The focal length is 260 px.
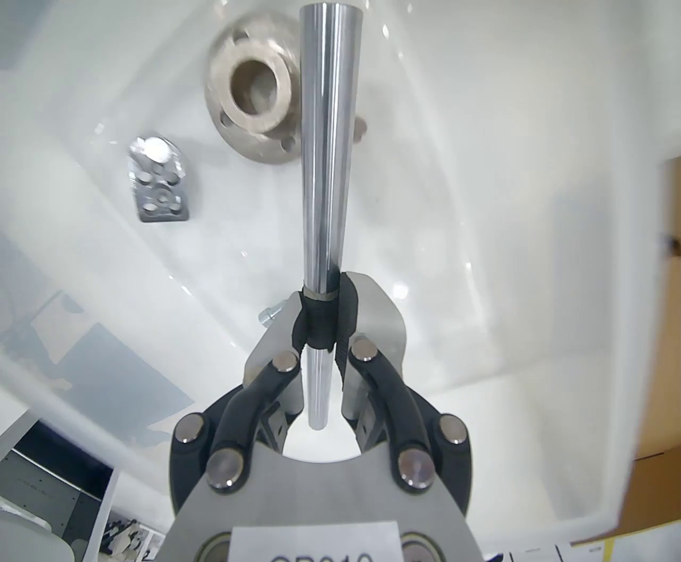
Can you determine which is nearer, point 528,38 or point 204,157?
point 528,38

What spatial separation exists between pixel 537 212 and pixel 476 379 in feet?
0.441

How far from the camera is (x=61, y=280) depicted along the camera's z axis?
184 mm

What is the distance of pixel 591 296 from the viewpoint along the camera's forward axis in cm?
14.8

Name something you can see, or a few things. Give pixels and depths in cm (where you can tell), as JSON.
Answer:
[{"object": "small perforated metal bracket", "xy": [158, 181], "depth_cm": 13.3}, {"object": "clear plastic bin", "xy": [505, 212]}, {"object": "tiny bolt", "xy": [268, 313]}]

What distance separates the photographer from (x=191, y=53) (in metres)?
0.110

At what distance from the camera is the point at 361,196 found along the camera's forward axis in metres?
0.136

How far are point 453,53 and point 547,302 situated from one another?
15.1 cm

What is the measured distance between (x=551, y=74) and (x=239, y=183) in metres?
0.157

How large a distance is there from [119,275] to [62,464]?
479mm

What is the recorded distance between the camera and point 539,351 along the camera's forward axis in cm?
17.6

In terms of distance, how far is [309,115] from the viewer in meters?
0.075

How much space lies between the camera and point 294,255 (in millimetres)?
158

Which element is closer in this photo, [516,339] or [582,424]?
[516,339]

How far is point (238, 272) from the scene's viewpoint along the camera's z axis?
0.552 ft

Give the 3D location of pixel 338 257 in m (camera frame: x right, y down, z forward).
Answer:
(0.003, -0.008, 0.104)

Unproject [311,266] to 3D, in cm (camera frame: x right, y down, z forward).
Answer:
(-0.8, -0.4, 10.5)
